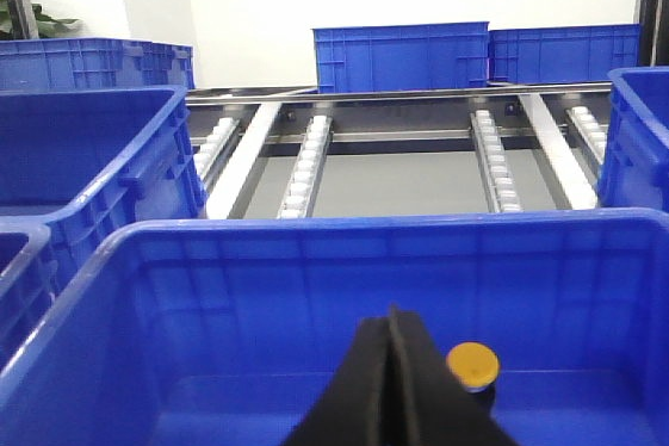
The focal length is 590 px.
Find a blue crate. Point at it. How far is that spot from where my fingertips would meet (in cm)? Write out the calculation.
Where the fingertips would meet: pixel (392, 359), depth ≈ 11.7 cm
Blue crate: pixel (435, 56), depth ≈ 146.3 cm
Forward = object depth − fingertip depth = 146.3 − 11.7 = 134.6 cm
Right of the fingertips ≈ 14.1 cm
Down from the fingertips ≈ -38.5 cm
Distance = √(forward² + right² + down²) = √(134.6² + 14.1² + (-38.5)²) = 140.7 cm
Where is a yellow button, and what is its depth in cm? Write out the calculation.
Position in the image: (472, 361)
Edge pixels: (455, 345), (491, 382)
Apparent span = √((491 − 455)² + (382 − 345)²) = 52 px
True span ≈ 3.8 cm
Distance from the camera = focal length × true span / apparent span = 590 × 3.8 / 52 = 43.1 cm
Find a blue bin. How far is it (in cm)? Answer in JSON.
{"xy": [121, 175], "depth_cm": 56.9}
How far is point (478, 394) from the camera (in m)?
0.430
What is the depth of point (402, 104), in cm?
110.4
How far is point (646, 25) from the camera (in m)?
1.798
